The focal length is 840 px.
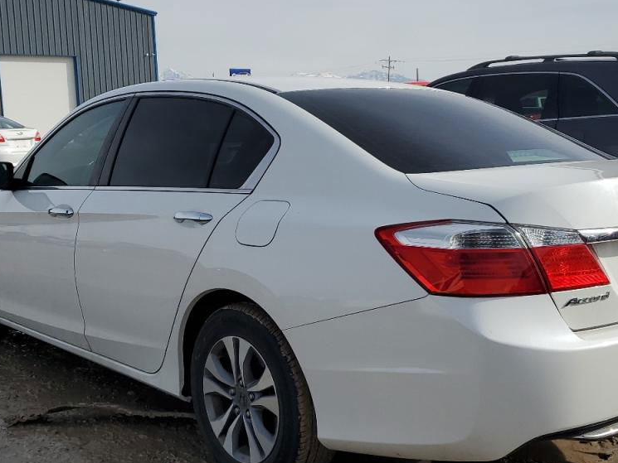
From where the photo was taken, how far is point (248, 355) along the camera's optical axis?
3071 millimetres

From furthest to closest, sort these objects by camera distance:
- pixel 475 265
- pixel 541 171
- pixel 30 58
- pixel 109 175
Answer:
1. pixel 30 58
2. pixel 109 175
3. pixel 541 171
4. pixel 475 265

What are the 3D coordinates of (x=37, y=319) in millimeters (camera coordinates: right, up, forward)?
(-1429, -466, 4446)

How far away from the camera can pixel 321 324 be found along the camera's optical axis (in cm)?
271

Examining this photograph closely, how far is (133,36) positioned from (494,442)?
118 ft

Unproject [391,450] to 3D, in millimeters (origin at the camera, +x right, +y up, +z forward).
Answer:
(264, -700, 2629)

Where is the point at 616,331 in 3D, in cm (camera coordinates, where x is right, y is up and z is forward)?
(96, -31, 257)

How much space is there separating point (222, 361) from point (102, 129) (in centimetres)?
156

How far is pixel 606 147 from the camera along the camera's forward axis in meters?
7.14

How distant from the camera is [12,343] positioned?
17.6ft

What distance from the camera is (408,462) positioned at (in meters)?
3.33

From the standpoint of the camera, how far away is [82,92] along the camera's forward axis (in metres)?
34.4

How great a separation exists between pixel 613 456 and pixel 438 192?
5.19 ft

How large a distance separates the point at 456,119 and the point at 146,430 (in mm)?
1962

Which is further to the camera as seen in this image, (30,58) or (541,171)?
(30,58)

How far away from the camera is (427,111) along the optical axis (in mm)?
3507

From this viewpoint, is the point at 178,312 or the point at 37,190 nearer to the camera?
the point at 178,312

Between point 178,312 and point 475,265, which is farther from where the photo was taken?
point 178,312

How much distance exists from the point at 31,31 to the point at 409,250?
3323 cm

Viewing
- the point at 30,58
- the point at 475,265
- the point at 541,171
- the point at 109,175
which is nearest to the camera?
the point at 475,265

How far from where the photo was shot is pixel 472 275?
245 centimetres

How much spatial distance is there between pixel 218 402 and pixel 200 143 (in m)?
1.08

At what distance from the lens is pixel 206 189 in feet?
11.1
